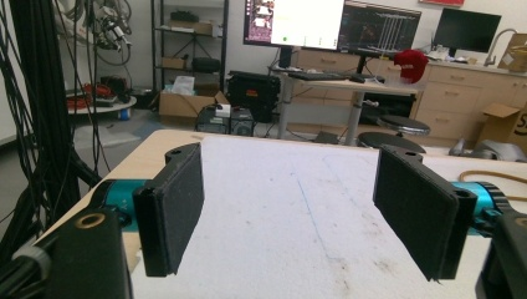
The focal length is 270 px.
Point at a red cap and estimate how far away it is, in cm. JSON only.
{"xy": [412, 60], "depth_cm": 159.9}
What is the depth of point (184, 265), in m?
0.188
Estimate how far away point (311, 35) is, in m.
1.697
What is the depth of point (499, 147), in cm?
222.1
